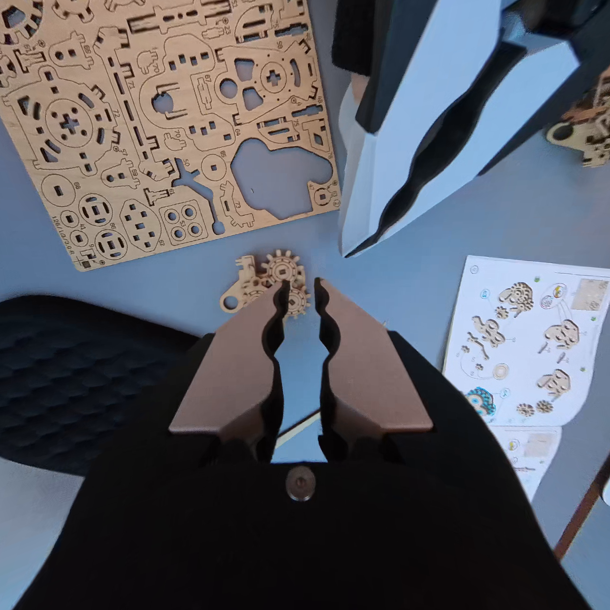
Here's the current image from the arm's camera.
The camera's distance to the laser-cut wooden parts sheet seen at column 165, row 132 comes out to 15.3 cm.
Looking through the camera, the grey table seen at column 412, row 264 is about 19.3 cm away.
Relative to the camera, the spot at column 39, row 341 sits at a depth of 16.0 cm.
The small wooden gear assembly seen at column 260, row 280 lies at roughly 17.7 cm from the camera.
Looking through the camera, the spot at column 469, row 396 is about 22.3 cm away.
Measured point to point, the grey table seen at column 412, row 264 and the small wooden gear assembly seen at column 260, row 280 are 11.4 cm apart.
